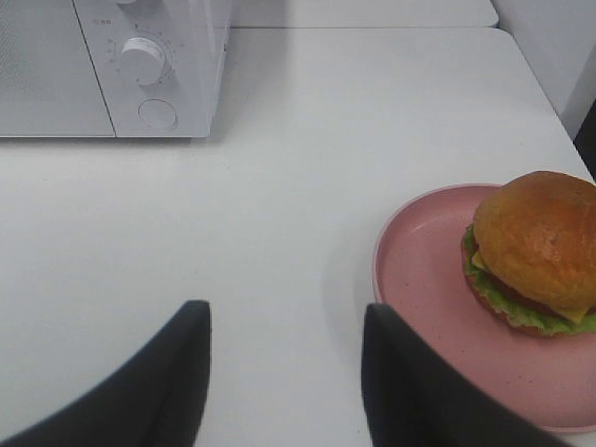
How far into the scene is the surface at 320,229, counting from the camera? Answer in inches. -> 18.1 in
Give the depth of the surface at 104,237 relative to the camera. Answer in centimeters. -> 45.7 cm
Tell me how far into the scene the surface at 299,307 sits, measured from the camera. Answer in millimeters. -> 410 mm
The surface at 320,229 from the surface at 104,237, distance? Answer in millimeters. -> 187 mm
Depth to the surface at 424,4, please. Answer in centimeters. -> 70.8 cm
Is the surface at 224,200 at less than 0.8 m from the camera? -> yes
